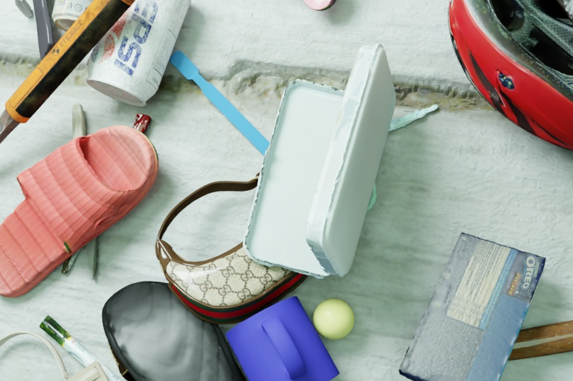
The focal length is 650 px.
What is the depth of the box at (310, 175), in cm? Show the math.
Edge pixels: (365, 45), (304, 274)
Physical size: about 22.2 cm
Size in pixels = sqrt((365 - 304)^2 + (274 - 45)^2) = 237 px
Depth = focal length * physical size / size in pixels = 650 * 22.2 / 237 = 60.9 cm
